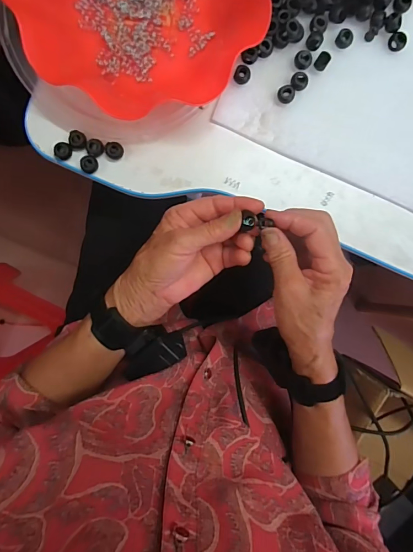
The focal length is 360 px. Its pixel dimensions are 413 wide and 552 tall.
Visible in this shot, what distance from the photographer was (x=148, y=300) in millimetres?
342

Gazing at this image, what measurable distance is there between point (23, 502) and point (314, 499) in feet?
0.898

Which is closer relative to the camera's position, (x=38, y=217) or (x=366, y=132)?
(x=366, y=132)

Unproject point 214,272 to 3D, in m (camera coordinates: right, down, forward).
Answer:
(0.008, -0.003, 0.362)

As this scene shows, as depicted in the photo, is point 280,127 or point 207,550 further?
point 280,127

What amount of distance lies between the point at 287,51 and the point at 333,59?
0.050m

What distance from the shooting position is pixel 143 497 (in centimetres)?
25.0

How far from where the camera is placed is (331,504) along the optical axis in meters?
0.354

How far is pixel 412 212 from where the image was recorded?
0.405 m

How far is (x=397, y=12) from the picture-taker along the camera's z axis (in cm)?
36.7

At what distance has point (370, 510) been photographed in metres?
0.357

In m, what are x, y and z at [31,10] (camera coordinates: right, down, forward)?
(-0.160, -0.243, 0.328)

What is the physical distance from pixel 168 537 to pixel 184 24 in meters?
0.446

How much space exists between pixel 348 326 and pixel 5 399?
1002mm

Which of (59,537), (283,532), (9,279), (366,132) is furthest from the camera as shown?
(9,279)

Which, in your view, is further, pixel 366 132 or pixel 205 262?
pixel 366 132

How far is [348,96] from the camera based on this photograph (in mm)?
385

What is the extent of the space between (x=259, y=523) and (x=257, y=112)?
1.249ft

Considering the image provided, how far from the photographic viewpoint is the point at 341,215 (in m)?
0.404

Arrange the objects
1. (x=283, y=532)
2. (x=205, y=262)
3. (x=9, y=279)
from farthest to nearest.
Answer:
1. (x=9, y=279)
2. (x=205, y=262)
3. (x=283, y=532)

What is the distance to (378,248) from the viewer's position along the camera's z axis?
41.3 cm

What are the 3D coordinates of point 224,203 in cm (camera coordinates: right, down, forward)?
(1.7, -6.7, 33.1)

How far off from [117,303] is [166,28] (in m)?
0.286
